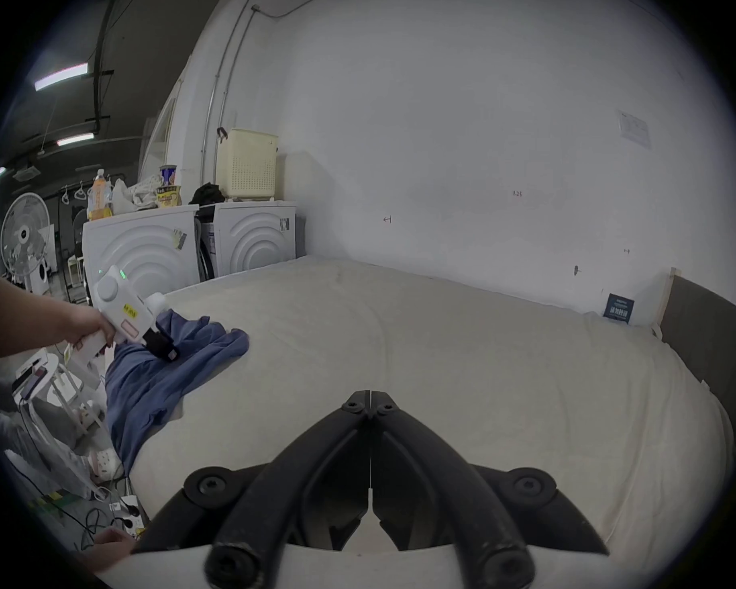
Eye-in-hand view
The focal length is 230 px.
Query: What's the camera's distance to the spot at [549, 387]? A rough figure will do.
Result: Around 33 cm.
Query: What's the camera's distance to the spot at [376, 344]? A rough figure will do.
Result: Around 48 cm.
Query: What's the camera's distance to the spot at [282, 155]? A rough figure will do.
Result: Around 150 cm.
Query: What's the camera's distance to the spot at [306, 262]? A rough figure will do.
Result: Around 116 cm.
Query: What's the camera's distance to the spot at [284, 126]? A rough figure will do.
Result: Around 141 cm.
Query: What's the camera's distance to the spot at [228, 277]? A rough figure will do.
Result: Around 87 cm.
